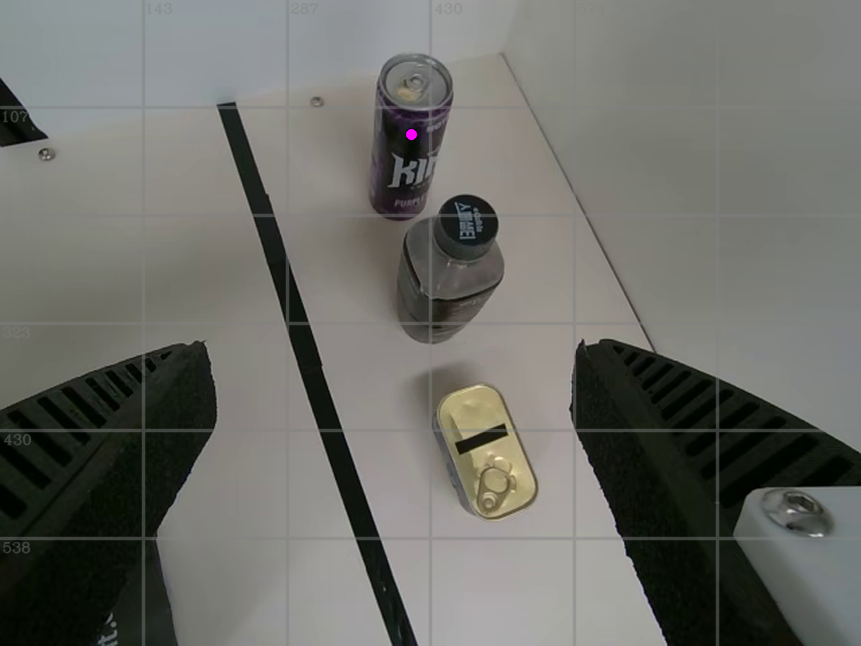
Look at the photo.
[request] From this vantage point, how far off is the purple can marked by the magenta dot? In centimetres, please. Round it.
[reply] 40 centimetres
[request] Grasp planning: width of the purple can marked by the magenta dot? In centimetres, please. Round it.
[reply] 5 centimetres
